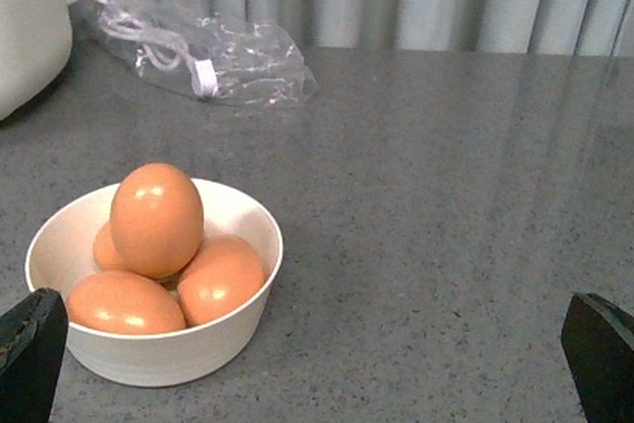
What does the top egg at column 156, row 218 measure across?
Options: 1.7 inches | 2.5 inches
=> 1.7 inches
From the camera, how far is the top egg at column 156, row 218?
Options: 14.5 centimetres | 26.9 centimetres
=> 26.9 centimetres
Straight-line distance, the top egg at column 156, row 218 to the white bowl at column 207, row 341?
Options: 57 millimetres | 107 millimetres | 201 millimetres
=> 57 millimetres
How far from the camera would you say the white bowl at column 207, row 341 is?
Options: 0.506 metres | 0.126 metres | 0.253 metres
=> 0.253 metres
